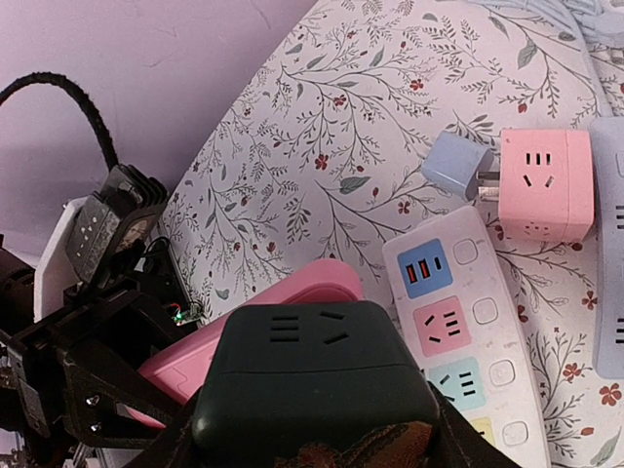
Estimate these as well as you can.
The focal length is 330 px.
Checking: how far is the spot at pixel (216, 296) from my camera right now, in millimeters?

Somewhere near 391 mm.

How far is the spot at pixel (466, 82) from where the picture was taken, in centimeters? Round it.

26 cm or so.

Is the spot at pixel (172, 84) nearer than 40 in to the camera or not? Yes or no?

yes

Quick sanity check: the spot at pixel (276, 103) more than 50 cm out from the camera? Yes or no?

no

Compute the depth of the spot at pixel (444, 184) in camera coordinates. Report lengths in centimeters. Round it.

Looks like 24 cm.

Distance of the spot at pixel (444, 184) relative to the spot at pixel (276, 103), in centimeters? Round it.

It's about 27 cm.

